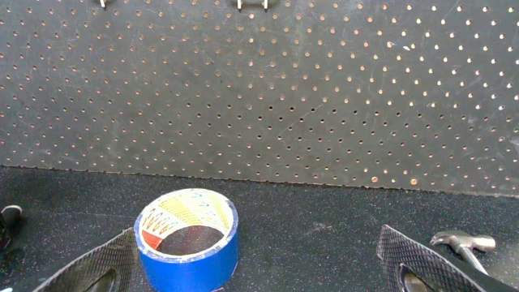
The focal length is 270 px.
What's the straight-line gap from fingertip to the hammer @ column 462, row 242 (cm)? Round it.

about 27 cm

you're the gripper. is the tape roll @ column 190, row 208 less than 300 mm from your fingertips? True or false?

true

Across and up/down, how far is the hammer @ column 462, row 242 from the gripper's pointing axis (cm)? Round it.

right by 21 cm / down by 14 cm

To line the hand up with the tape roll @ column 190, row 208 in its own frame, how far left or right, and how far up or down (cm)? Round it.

left by 7 cm / down by 11 cm

